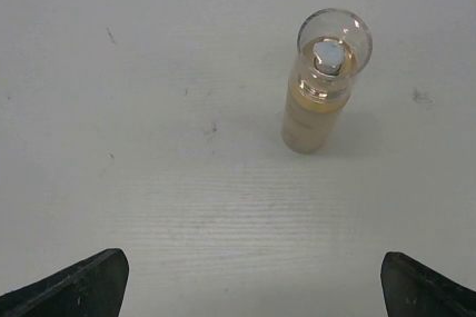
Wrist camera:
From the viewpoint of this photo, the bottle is 0.261 meters away.
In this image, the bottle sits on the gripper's right.
